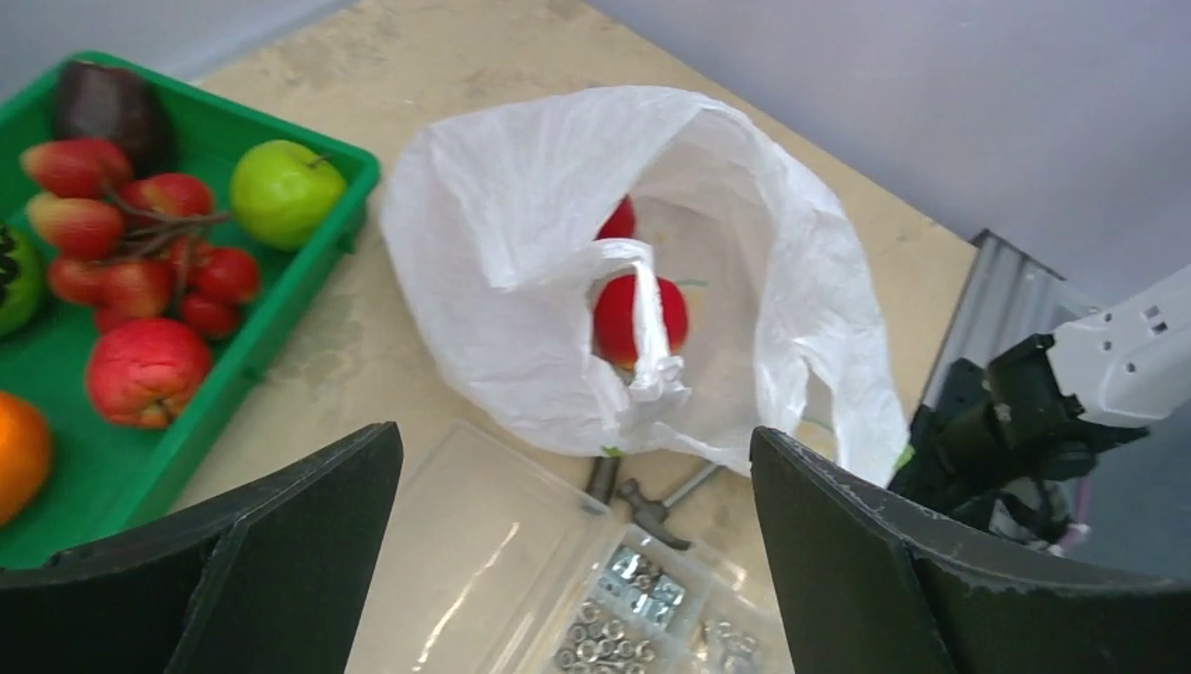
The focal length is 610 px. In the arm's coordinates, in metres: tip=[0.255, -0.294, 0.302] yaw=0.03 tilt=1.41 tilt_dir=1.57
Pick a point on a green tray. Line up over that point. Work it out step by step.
Green tray: pixel (121, 466)
Spot straight below the gripper: (501, 615)
Offset right in the picture ≈ -0.245 m
Offset up in the picture ≈ 0.076 m
Picture right, in the arm's axes = (cos(yaw), sin(yaw)) = (cos(0.03), sin(0.03)) = (1.000, 0.030)
Picture up, in the arm's axes = (-sin(yaw), cos(yaw)) = (-0.030, 1.000)
Move = offset right × picture right + offset up × picture up = -0.245 × (1.000, 0.030) + 0.076 × (-0.030, 1.000) = (-0.247, 0.069) m
New position = tip + move = (0.255, -0.294) + (-0.247, 0.069) = (0.008, -0.225) m
Length of the move = √((-0.247)² + 0.069²) = 0.256 m
Lined up already (within 0.02 m)? 0.256 ≥ 0.02, so no
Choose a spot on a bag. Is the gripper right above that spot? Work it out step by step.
Bag: pixel (514, 174)
Spot straight below the gripper: (501, 615)
Offset right in the picture ≈ -0.022 m (as if seen from straight overhead; perspective puts the point's pixel right of the landing spot)
Offset up in the picture ≈ 0.178 m
Picture right, in the arm's axes = (cos(yaw), sin(yaw)) = (cos(0.03), sin(0.03)) = (1.000, 0.030)
Picture up, in the arm's axes = (-sin(yaw), cos(yaw)) = (-0.030, 1.000)
Move = offset right × picture right + offset up × picture up = -0.022 × (1.000, 0.030) + 0.178 × (-0.030, 1.000) = (-0.027, 0.177) m
New position = tip + move = (0.255, -0.294) + (-0.027, 0.177) = (0.228, -0.117) m
Length of the move = √((-0.027)² + 0.177²) = 0.179 m
Lined up (within 0.02 m)? 0.179 ≥ 0.02, so no
